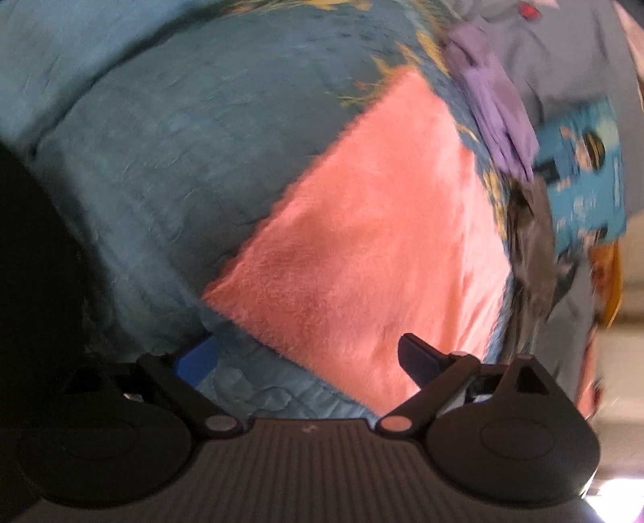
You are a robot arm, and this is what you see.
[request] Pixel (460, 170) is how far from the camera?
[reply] approx. 10.4 in
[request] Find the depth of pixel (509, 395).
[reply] approx. 2.4 in
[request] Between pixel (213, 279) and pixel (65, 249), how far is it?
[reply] approx. 3.2 in
